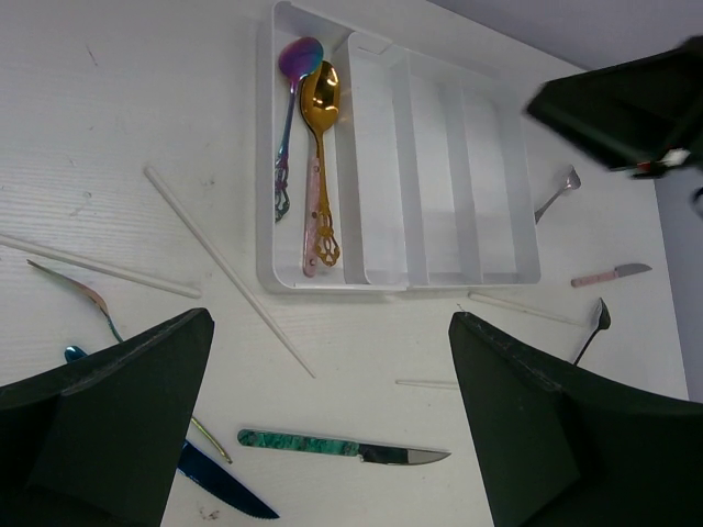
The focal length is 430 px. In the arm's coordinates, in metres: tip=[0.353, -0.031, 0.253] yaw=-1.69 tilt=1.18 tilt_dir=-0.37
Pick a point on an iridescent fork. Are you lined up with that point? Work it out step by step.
Iridescent fork: at (98, 299)
Spot straight below the gripper: (191, 345)
Gap right in the picture: about -0.069 m
Gap up in the picture: about 0.031 m
Picture right, in the arm's axes = (cos(yaw), sin(yaw)) = (cos(-1.69), sin(-1.69)) = (-0.119, -0.993)
Picture up, in the arm's axes = (-sin(yaw), cos(yaw)) = (0.993, -0.119)
Move = gap right * picture right + gap up * picture up = -0.069 * (-0.119, -0.993) + 0.031 * (0.993, -0.119) = (0.039, 0.065) m
Goal = tip + move = (0.353, -0.031) + (0.039, 0.065) = (0.392, 0.034) m
Length of the move = sqrt(0.039^2 + 0.065^2) = 0.076 m
Lined up (within 0.02 m)? 0.076 >= 0.02, so no
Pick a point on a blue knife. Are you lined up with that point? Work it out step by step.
Blue knife: at (226, 494)
Spot straight below the gripper: (191, 345)
Gap right in the picture: about 0.037 m
Gap up in the picture: about -0.117 m
Picture right, in the arm's axes = (cos(yaw), sin(yaw)) = (cos(-1.69), sin(-1.69)) = (-0.119, -0.993)
Picture up, in the arm's axes = (-sin(yaw), cos(yaw)) = (0.993, -0.119)
Move = gap right * picture right + gap up * picture up = 0.037 * (-0.119, -0.993) + (-0.117) * (0.993, -0.119) = (-0.121, -0.023) m
Goal = tip + move = (0.353, -0.031) + (-0.121, -0.023) = (0.232, -0.054) m
Length of the move = sqrt((-0.121)^2 + (-0.023)^2) = 0.123 m
Lined up (within 0.02 m)? 0.123 >= 0.02, so no
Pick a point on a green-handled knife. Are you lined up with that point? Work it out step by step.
Green-handled knife: at (330, 447)
Spot straight below the gripper: (191, 345)
Gap right in the picture: about 0.128 m
Gap up in the picture: about -0.087 m
Picture right, in the arm's axes = (cos(yaw), sin(yaw)) = (cos(-1.69), sin(-1.69)) = (-0.119, -0.993)
Picture up, in the arm's axes = (-sin(yaw), cos(yaw)) = (0.993, -0.119)
Move = gap right * picture right + gap up * picture up = 0.128 * (-0.119, -0.993) + (-0.087) * (0.993, -0.119) = (-0.102, -0.117) m
Goal = tip + move = (0.353, -0.031) + (-0.102, -0.117) = (0.251, -0.148) m
Length of the move = sqrt((-0.102)^2 + (-0.117)^2) = 0.155 m
Lined up (within 0.02 m)? 0.155 >= 0.02, so no
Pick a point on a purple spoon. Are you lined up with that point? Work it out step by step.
Purple spoon: at (291, 109)
Spot straight below the gripper: (191, 345)
Gap right in the picture: about 0.069 m
Gap up in the picture: about 0.223 m
Picture right, in the arm's axes = (cos(yaw), sin(yaw)) = (cos(-1.69), sin(-1.69)) = (-0.119, -0.993)
Picture up, in the arm's axes = (-sin(yaw), cos(yaw)) = (0.993, -0.119)
Move = gap right * picture right + gap up * picture up = 0.069 * (-0.119, -0.993) + 0.223 * (0.993, -0.119) = (0.213, -0.095) m
Goal = tip + move = (0.353, -0.031) + (0.213, -0.095) = (0.566, -0.126) m
Length of the move = sqrt(0.213^2 + (-0.095)^2) = 0.233 m
Lined up (within 0.02 m)? 0.233 >= 0.02, so no
